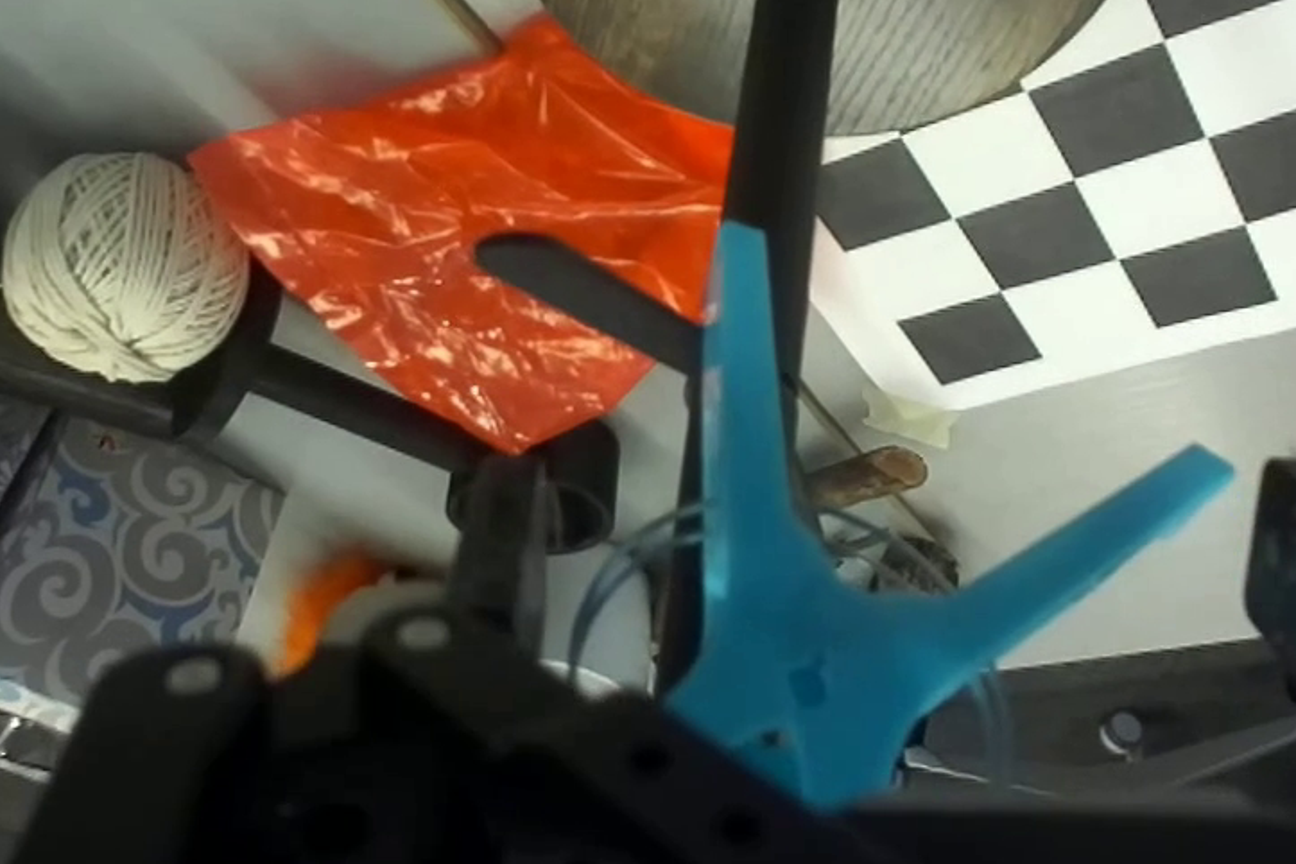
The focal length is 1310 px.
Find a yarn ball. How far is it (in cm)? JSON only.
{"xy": [124, 264], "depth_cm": 42.4}
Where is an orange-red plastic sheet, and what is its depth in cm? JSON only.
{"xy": [515, 147], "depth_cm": 40.6}
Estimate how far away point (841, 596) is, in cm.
15.8
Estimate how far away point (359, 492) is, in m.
0.62
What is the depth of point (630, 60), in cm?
37.7
